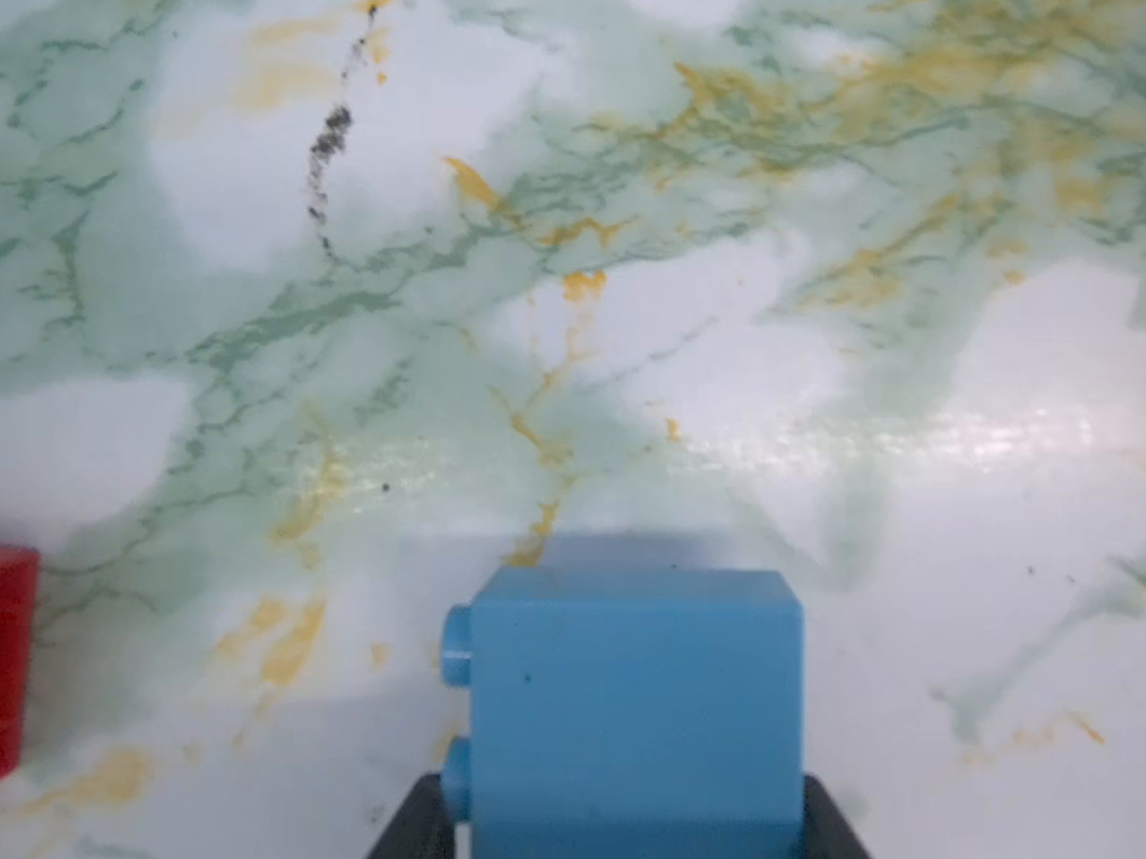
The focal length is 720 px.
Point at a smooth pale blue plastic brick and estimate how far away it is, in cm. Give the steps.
Pixel: (623, 769)
Endpoints: (471, 732), (801, 735)
Size in the image = sqrt((801 - 471)**2 + (735 - 732)**2) = 330 px
Actual size ~ 3.8 cm
Distance = focal length * actual size / size in the image = 720 * 3.8 / 330 = 8.3 cm
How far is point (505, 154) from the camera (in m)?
0.11
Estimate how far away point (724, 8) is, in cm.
11.0
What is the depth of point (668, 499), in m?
0.11
